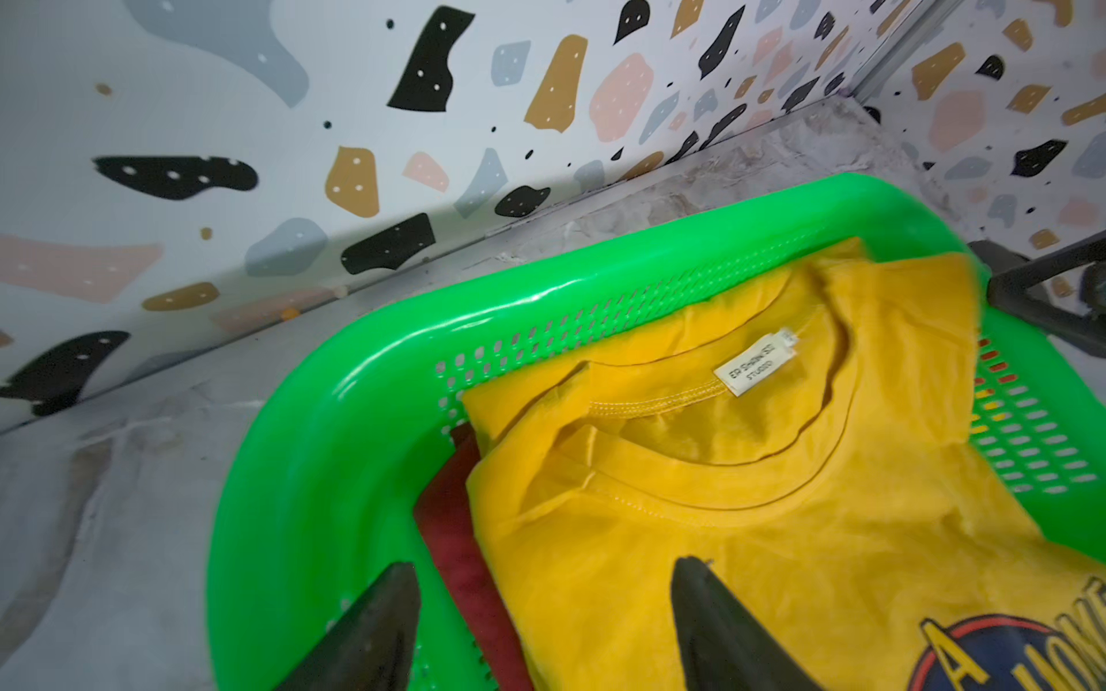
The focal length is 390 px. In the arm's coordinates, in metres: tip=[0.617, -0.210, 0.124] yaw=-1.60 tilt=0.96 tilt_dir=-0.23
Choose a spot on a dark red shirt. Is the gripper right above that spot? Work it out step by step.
Dark red shirt: pixel (455, 539)
Where the gripper would land: (510, 570)
Gap right in the picture ≈ -0.019 m
Gap up in the picture ≈ 0.010 m
Picture right, in the arm's axes = (cos(yaw), sin(yaw)) = (cos(-1.60), sin(-1.60)) = (-0.029, -1.000)
Picture up, in the arm's axes = (-sin(yaw), cos(yaw)) = (1.000, -0.029)
Move = gap right · picture right + gap up · picture up = -0.019 · (-0.029, -1.000) + 0.010 · (1.000, -0.029) = (0.011, 0.019) m
Goal = tip + move = (0.617, -0.210) + (0.011, 0.019) = (0.628, -0.191) m
Distance to move = √(0.011² + 0.019²) = 0.022 m
Lined up (within 0.02 m)? 0.022 ≥ 0.02, so no
